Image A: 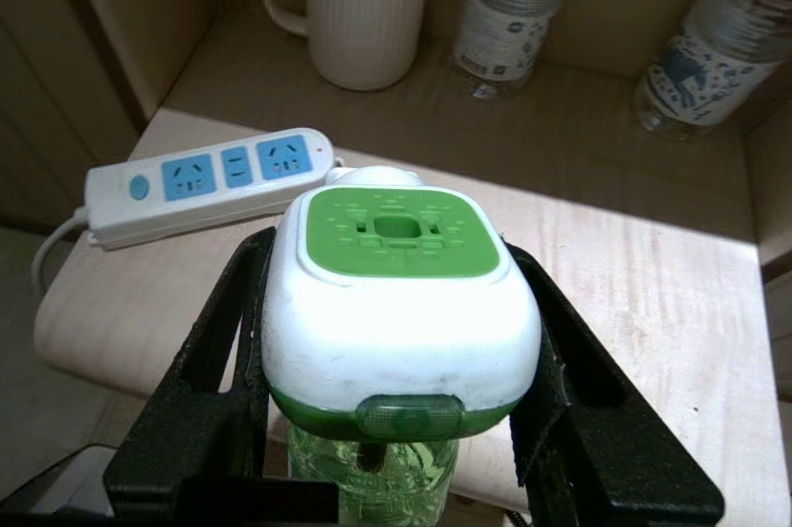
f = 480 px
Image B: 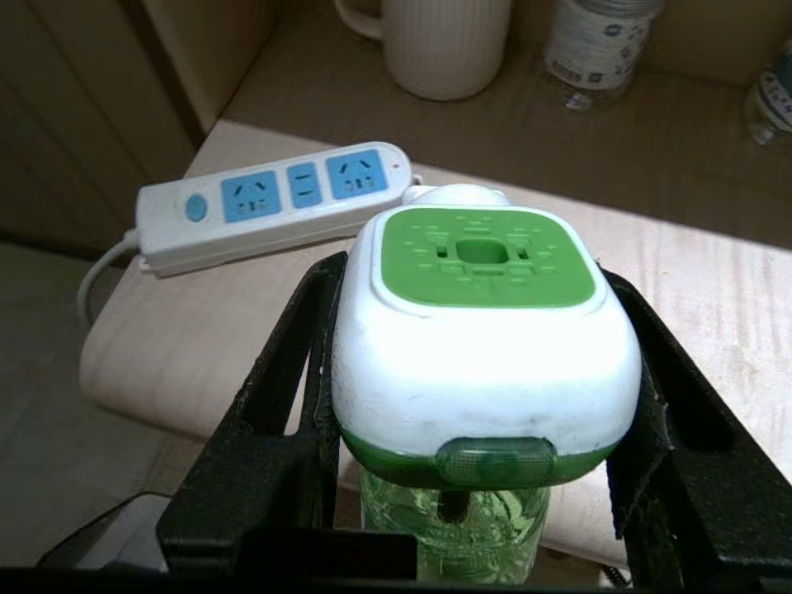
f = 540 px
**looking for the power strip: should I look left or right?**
Left.

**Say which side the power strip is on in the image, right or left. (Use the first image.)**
Left.

